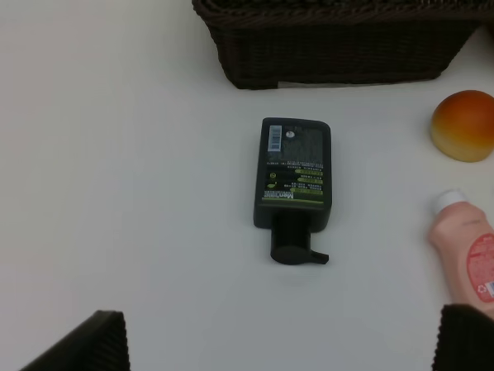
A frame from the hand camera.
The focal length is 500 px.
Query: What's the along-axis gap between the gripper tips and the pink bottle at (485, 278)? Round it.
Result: 9 inches forward.
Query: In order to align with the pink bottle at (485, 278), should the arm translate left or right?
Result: I'm going with right.
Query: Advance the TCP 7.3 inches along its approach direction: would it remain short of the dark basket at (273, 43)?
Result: Yep
